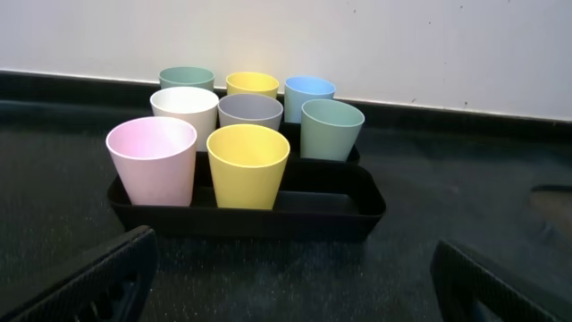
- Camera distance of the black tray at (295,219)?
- about 266mm
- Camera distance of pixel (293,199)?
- about 340mm
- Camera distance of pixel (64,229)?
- about 270mm
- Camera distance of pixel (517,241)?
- about 322mm
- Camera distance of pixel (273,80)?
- about 414mm
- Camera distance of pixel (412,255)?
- about 288mm
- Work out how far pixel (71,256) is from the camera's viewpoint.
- about 247mm
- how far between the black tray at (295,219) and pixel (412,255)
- about 127mm
